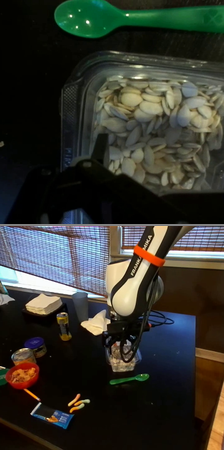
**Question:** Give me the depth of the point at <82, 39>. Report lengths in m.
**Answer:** 0.216

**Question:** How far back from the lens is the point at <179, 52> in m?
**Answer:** 0.213

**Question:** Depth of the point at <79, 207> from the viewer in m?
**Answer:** 0.118

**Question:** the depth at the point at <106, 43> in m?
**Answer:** 0.216

